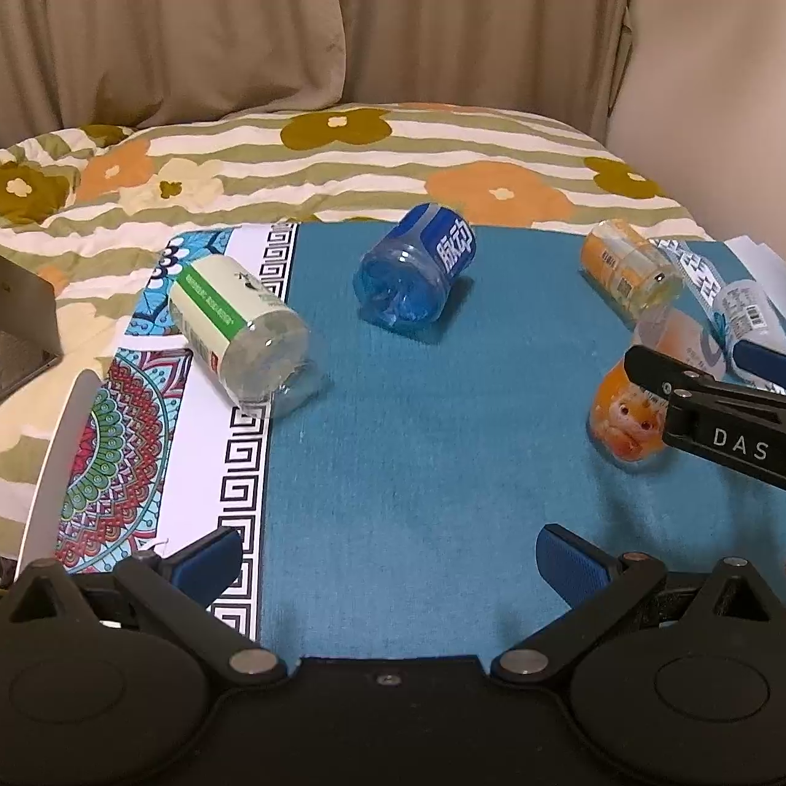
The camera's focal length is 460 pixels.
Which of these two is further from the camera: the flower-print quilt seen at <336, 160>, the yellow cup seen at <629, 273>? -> flower-print quilt
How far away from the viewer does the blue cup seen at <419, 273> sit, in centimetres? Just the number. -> 27.3
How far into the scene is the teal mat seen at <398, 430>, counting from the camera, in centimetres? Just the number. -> 27.5
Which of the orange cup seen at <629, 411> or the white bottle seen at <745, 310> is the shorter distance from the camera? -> orange cup
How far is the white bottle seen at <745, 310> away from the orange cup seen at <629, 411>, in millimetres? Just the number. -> 198
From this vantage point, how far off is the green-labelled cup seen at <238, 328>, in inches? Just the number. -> 9.3
